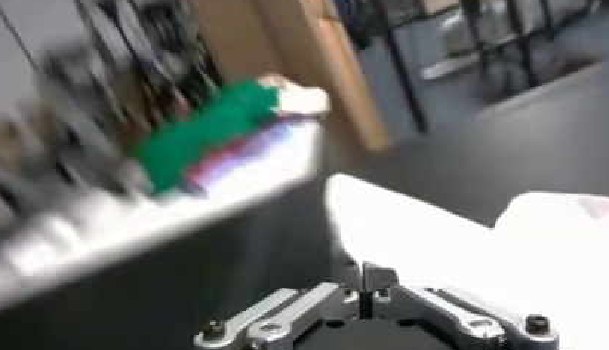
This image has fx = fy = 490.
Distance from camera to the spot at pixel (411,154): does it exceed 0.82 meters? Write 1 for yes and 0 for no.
0

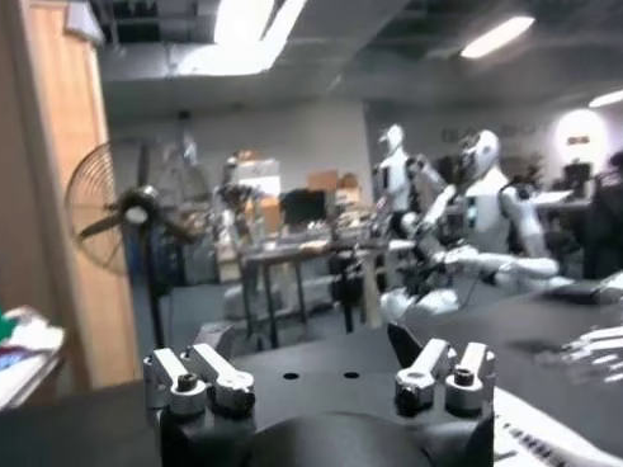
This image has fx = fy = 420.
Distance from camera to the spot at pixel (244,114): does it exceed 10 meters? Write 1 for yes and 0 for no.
0

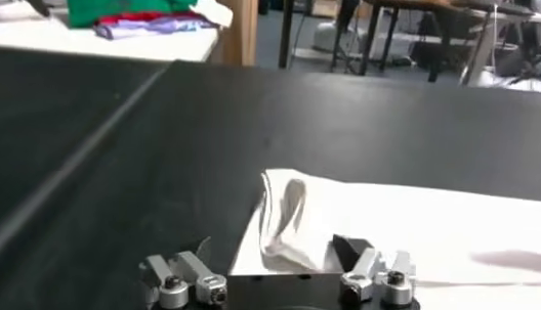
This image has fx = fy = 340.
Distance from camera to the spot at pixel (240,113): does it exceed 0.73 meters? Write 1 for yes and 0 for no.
0

